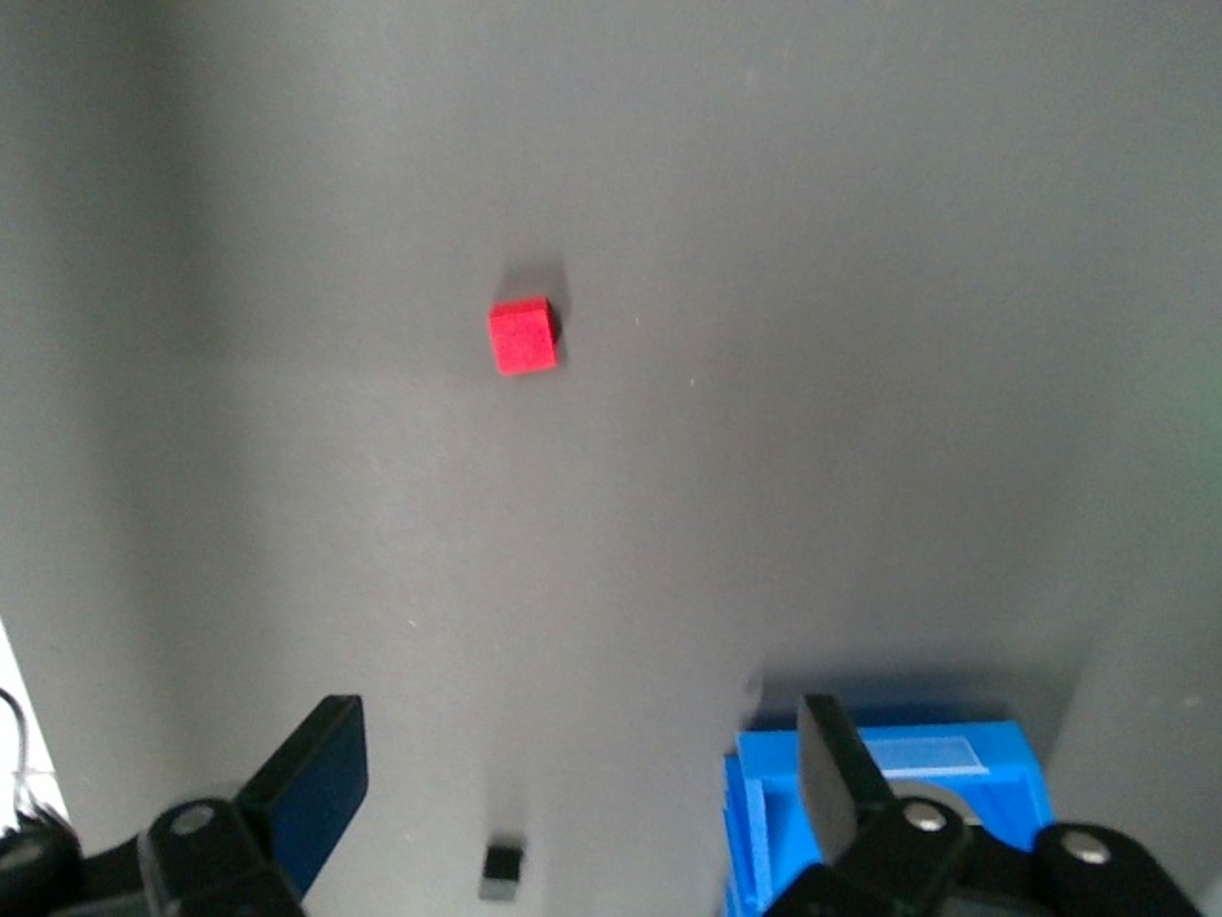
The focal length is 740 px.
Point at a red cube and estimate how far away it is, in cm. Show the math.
Position in the image: (520, 325)
Opposite edges: (517, 302), (528, 372)
Span in the image = sqrt((528 - 517)^2 + (372 - 302)^2) = 71 px
Actual span ≈ 4.4 cm
Distance = focal length * actual span / span in the image = 740 * 4.4 / 71 = 45.9 cm
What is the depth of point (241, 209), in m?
0.44
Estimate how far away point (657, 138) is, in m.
0.44
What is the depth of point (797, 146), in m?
0.45
